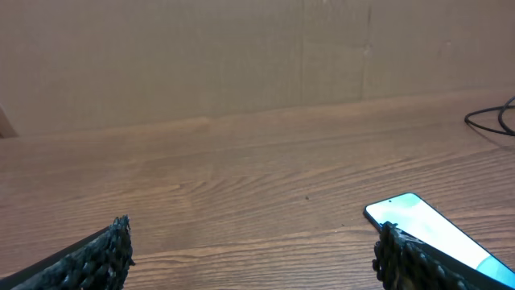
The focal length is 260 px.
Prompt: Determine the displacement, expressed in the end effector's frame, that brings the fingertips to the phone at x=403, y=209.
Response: right 173 millimeters, down 132 millimeters and forward 173 millimeters

